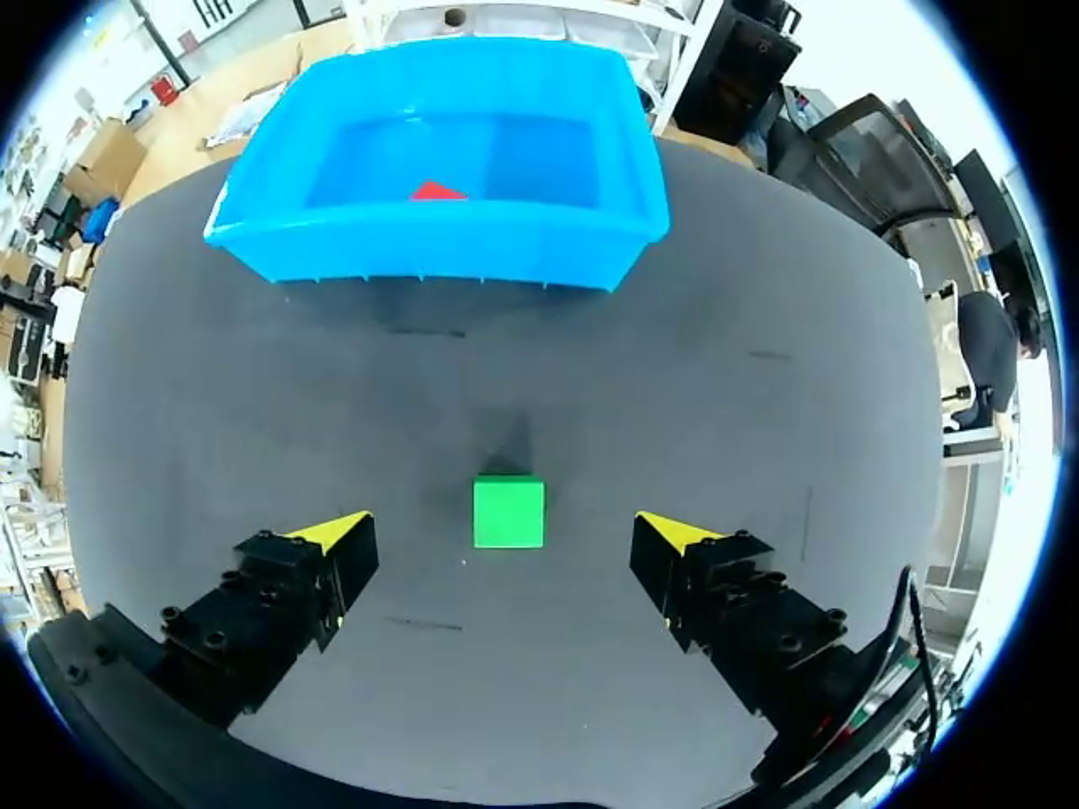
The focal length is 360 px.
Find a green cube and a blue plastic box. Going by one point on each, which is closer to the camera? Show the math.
Green cube: pixel (508, 501), depth ≈ 14.2 cm
Blue plastic box: pixel (530, 127), depth ≈ 20.4 cm
Comparison: 14.2 < 20.4
Closer: green cube
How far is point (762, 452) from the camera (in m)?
0.18
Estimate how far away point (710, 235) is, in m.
0.20
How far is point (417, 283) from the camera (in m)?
0.18
